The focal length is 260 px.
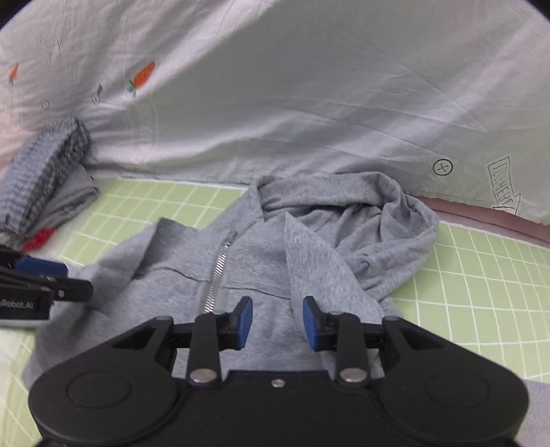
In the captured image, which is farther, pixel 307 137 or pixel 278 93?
pixel 307 137

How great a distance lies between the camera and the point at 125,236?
299 millimetres

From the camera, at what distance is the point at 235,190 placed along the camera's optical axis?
0.365 meters

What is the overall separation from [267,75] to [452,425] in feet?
1.116

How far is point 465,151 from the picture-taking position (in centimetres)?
24.6

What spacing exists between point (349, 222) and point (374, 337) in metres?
0.230

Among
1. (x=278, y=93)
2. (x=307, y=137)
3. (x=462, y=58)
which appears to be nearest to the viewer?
(x=462, y=58)

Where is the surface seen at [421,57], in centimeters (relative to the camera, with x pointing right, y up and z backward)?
(15.8, 20.5, -20.2)

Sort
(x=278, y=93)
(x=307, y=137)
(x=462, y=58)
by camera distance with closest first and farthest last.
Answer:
(x=462, y=58) → (x=278, y=93) → (x=307, y=137)

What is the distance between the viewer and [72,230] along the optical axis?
0.306 m

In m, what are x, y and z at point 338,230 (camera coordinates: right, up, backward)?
(0.065, 0.010, -0.286)

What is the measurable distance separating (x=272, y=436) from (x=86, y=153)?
58.6cm

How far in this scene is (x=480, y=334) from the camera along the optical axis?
7.88 inches

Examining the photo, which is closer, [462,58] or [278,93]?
[462,58]

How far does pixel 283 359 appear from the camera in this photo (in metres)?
0.179

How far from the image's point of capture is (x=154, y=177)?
0.394m

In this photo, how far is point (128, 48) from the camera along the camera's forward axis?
0.836 feet

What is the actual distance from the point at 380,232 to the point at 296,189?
119 millimetres

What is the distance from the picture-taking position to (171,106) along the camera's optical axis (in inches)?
12.56

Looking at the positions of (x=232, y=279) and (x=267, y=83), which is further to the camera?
(x=267, y=83)

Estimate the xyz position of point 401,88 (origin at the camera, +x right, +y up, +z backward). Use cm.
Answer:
(14.1, 17.6, -23.8)

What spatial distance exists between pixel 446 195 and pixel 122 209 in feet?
1.583

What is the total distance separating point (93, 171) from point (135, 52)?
0.273 m
